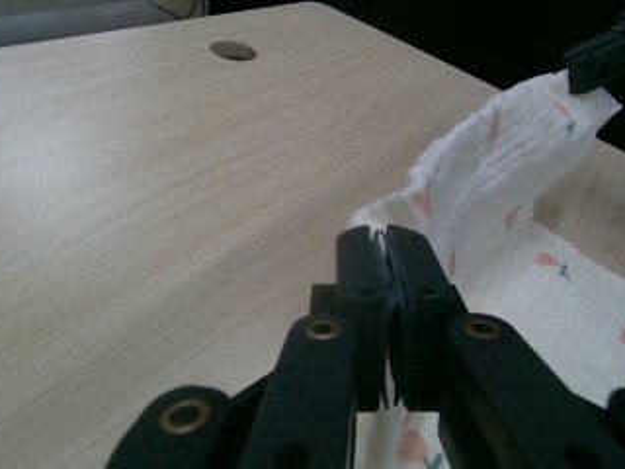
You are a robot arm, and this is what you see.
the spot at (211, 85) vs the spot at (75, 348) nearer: spot at (75, 348)
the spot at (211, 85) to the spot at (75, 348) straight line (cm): 27.6
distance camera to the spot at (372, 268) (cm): 8.6
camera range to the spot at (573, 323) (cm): 27.2
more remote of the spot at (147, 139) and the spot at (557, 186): spot at (557, 186)
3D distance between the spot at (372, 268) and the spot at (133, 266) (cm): 19.1
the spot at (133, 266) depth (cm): 24.2
